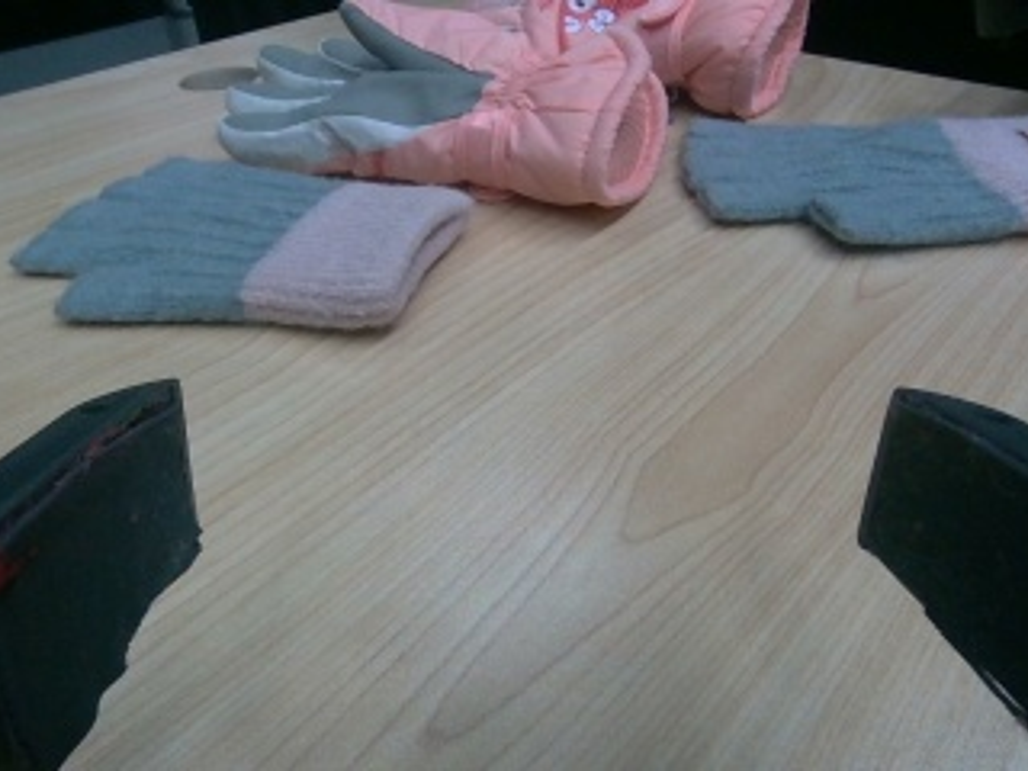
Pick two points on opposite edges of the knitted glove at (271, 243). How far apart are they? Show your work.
Physical size ≈ 15.6 cm
Edges: (40, 237), (448, 248)
Apparent size = √((448 − 40)² + (248 − 237)²) = 408 px
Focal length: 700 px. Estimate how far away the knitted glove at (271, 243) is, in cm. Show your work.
Depth = focal length × physical size ÷ apparent size = 700 × 15.6 ÷ 408 = 26.8 cm
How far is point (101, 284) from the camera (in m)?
0.233
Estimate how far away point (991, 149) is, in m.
0.261
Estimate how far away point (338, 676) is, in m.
0.134
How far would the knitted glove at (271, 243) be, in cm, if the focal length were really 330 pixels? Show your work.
Depth = focal length × physical size ÷ apparent size = 330 × 15.6 ÷ 408 = 12.6 cm
